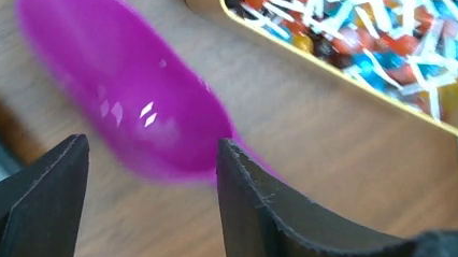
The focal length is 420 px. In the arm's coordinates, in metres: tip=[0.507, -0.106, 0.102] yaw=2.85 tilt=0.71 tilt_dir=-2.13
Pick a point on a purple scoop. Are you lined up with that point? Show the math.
Purple scoop: at (159, 116)
Going straight down, the gripper lands at: (129, 107)
Gap right in the image ≈ 0.014 m
Gap up in the image ≈ -0.004 m
Image right, in the arm's axes = (cos(yaw), sin(yaw)) = (cos(2.85), sin(2.85)) = (-0.958, 0.287)
Image up, in the arm's axes = (-sin(yaw), cos(yaw)) = (-0.287, -0.958)
Move = gap right * image right + gap up * image up = 0.014 * (-0.958, 0.287) + (-0.004) * (-0.287, -0.958) = (-0.012, 0.008) m
Target = tip + move = (0.507, -0.106) + (-0.012, 0.008) = (0.495, -0.098) m
Length of the move = sqrt((-0.012)^2 + 0.008^2) = 0.014 m
Lined up (within 0.02 m)? 0.014 < 0.02, so yes
